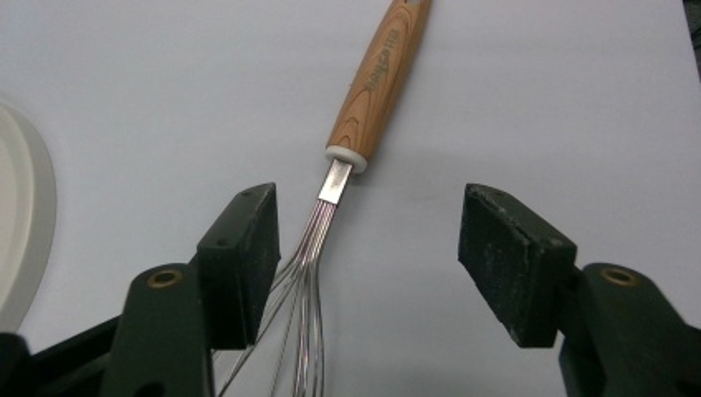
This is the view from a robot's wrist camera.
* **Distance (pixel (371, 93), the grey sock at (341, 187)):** no grey sock visible
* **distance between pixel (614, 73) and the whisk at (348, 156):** 5.4 inches
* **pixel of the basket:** not in the image
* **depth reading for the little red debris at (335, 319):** not in frame
